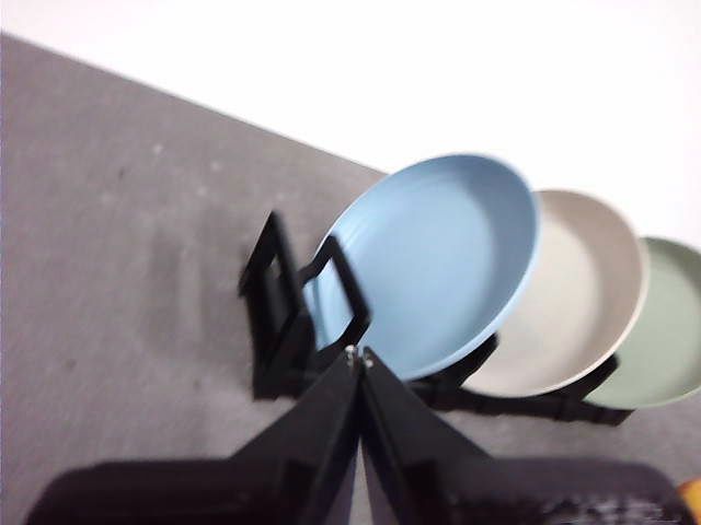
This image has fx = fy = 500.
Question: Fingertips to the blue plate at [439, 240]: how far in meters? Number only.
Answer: 0.28

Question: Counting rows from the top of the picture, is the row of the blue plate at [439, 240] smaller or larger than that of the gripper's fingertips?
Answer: smaller

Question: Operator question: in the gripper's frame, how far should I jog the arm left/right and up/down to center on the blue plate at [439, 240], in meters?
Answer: 0.07 right, 0.05 down

